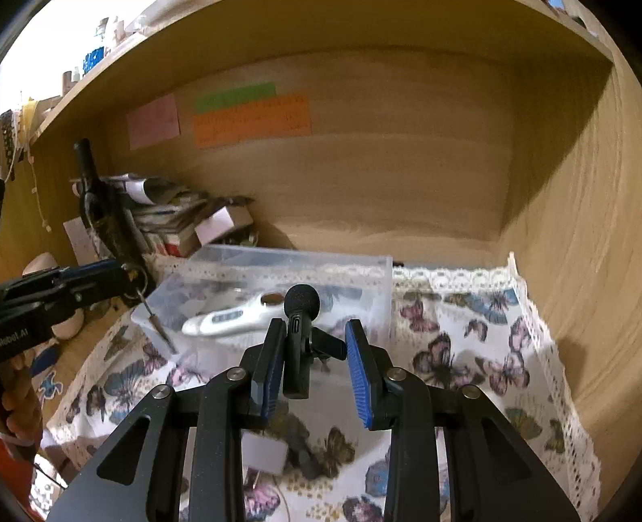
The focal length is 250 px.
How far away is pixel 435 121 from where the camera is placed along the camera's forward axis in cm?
28.7

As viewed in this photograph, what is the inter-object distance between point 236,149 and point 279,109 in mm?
98

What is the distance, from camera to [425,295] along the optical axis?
0.322 m

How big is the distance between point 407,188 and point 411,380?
334 mm

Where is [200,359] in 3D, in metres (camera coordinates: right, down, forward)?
(-0.119, 0.097, 0.214)

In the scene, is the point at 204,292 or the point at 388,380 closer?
the point at 388,380

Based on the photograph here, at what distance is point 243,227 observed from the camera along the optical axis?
1.309 feet

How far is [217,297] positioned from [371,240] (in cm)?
26.1

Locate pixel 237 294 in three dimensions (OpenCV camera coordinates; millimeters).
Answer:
(-122, 49, 352)

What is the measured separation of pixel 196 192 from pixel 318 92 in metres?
0.269

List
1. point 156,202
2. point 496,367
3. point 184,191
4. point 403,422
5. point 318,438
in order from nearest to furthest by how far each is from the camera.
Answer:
point 403,422 < point 318,438 < point 496,367 < point 156,202 < point 184,191

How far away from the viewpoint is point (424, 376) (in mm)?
221

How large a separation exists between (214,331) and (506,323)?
37.5 cm

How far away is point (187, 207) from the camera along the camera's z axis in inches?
13.33

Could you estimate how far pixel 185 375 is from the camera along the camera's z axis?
0.229m

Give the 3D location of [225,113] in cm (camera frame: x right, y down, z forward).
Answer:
(-15.1, -23.7, 33.0)

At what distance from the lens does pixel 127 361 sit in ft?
0.768

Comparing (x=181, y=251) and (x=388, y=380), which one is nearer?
(x=388, y=380)

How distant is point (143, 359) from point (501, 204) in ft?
1.868

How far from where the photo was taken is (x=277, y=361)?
3.58 inches

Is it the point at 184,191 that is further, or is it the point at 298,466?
the point at 184,191

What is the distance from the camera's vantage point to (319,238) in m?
0.426

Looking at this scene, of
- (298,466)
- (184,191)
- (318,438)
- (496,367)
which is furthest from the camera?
(184,191)
